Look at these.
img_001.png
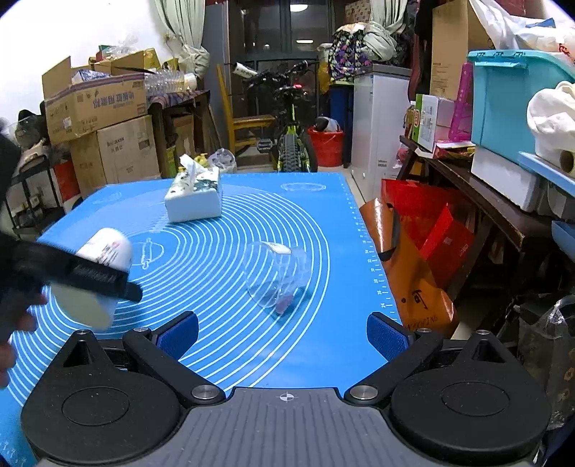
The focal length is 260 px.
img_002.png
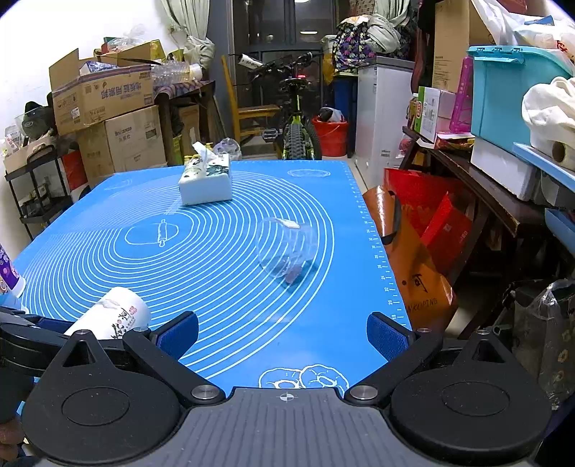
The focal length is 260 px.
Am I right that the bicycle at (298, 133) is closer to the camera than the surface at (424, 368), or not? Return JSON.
{"value": false}
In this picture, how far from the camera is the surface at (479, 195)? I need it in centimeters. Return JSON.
{"value_cm": 52.8}
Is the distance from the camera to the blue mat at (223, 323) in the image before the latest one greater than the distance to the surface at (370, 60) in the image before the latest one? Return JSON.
{"value": false}
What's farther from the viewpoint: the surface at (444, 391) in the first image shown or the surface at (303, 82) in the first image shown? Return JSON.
{"value": "surface at (303, 82) in the first image shown"}
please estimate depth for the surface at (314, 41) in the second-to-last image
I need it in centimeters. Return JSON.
{"value_cm": 237.8}
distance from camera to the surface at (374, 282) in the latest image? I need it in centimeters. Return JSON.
{"value_cm": 28.5}
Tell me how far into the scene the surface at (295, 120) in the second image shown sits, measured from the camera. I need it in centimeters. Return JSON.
{"value_cm": 113.5}
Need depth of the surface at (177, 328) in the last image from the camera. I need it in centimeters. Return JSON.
{"value_cm": 10.8}
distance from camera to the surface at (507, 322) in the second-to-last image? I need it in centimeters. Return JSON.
{"value_cm": 45.0}
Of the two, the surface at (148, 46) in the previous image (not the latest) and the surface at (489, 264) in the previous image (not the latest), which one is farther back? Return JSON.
{"value": "surface at (148, 46) in the previous image (not the latest)"}
